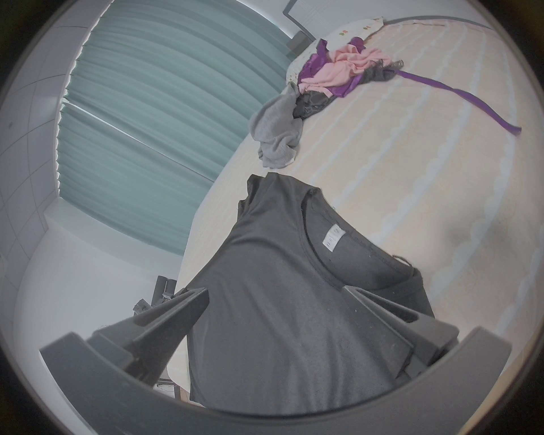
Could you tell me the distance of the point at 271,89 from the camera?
116.1 centimetres

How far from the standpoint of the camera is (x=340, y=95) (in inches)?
11.33

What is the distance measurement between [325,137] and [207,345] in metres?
0.573

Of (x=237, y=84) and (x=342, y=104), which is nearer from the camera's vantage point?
(x=342, y=104)

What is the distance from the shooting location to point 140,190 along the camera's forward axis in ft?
4.862

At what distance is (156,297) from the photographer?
1598mm

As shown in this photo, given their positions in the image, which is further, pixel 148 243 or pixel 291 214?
pixel 148 243

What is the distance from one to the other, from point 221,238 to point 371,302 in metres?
0.491

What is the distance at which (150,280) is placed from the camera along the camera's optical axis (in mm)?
1720

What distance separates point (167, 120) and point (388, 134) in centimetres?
176.2

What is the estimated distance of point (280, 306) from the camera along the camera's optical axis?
7.41 inches

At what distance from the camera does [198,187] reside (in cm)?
168.2

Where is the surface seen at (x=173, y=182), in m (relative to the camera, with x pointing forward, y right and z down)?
(1.560, -1.198, -0.421)

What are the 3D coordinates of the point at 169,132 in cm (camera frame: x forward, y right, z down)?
(119.8, -105.3, -87.2)

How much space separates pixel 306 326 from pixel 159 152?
74.93 inches

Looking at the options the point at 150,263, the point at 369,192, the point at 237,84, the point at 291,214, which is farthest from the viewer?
the point at 150,263

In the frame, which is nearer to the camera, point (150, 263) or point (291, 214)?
point (291, 214)

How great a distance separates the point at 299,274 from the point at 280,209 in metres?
0.130

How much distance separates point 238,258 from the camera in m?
0.330

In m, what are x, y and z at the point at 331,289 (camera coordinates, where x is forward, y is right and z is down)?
(0.151, 0.068, 0.083)

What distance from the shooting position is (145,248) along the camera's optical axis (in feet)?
6.248

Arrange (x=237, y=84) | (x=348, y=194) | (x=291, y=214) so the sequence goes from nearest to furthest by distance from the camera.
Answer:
(x=348, y=194) < (x=291, y=214) < (x=237, y=84)

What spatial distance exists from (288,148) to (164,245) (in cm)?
275.5
